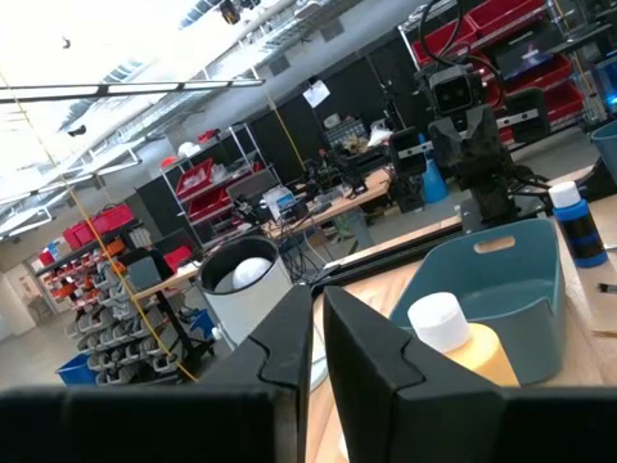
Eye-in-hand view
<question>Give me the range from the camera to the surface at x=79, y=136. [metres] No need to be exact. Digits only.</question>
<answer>5.07</answer>
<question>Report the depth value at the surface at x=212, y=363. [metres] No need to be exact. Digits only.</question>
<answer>3.12</answer>
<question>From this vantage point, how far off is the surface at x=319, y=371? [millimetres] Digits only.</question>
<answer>543</answer>
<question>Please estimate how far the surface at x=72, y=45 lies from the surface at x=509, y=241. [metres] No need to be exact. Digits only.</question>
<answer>4.34</answer>
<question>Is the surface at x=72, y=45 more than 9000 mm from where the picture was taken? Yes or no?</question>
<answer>No</answer>
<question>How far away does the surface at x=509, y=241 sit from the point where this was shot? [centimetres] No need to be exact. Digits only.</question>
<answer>58</answer>
